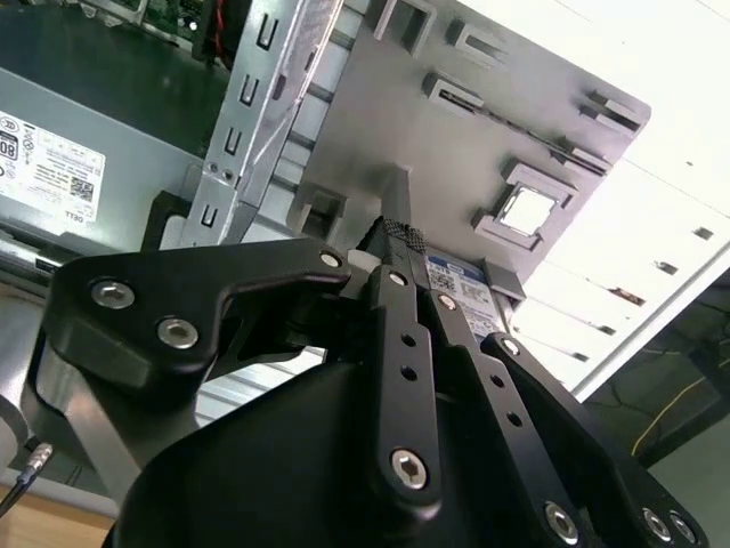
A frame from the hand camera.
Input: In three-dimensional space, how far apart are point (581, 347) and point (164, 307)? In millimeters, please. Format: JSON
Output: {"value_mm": 462}
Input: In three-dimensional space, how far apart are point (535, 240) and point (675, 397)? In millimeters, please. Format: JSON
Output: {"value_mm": 1649}
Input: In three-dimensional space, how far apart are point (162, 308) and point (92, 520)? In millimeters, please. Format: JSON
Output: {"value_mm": 1102}
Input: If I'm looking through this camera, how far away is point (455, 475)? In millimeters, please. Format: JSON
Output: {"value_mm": 78}
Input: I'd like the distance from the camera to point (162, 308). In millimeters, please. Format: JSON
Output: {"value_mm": 77}
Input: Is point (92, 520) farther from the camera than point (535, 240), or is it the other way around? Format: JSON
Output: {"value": "point (92, 520)"}
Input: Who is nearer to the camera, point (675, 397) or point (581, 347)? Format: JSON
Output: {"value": "point (581, 347)"}
